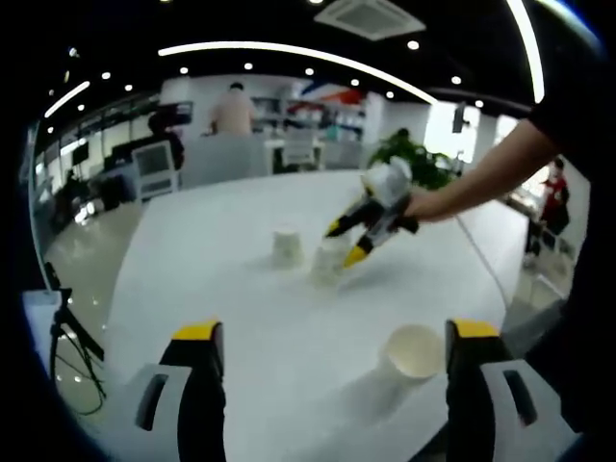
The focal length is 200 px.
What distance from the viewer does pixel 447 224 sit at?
75.7 centimetres

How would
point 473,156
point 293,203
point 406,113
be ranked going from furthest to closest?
point 406,113 > point 473,156 > point 293,203

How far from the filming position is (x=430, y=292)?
40.8 cm

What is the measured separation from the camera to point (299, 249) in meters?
0.44

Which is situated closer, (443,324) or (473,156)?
(443,324)

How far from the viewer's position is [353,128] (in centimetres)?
545.1

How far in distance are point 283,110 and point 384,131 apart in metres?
3.41

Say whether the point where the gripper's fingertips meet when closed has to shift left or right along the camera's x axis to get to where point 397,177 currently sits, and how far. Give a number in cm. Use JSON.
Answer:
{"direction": "right", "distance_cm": 10.6}

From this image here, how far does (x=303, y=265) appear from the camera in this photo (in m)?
0.45

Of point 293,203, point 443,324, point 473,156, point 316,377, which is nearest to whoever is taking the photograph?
point 316,377

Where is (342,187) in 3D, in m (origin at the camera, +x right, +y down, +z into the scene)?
(0.058, -0.252, 1.014)

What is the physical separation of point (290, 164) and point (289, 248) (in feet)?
8.72

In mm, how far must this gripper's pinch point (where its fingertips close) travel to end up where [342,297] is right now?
266

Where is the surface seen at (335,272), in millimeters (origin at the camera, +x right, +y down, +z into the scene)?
(9, 67, 384)

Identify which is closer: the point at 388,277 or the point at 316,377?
the point at 316,377

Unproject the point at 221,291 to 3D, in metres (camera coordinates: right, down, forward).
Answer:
(-0.213, 0.106, 0.352)

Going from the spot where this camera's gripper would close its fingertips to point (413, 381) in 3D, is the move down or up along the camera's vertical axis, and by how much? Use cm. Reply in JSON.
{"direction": "down", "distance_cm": 9.9}

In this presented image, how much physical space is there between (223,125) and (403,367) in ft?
8.16

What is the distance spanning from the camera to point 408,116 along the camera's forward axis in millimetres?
5164

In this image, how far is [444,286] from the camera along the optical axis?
16.75 inches

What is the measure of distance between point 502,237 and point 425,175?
513mm

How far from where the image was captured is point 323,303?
0.36 m

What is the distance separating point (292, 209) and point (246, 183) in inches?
16.63

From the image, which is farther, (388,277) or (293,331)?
(388,277)

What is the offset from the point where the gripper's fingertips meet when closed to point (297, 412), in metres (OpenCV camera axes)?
(-0.039, 0.173, 0.064)

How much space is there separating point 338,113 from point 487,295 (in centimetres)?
407.0

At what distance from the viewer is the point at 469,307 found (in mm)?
364
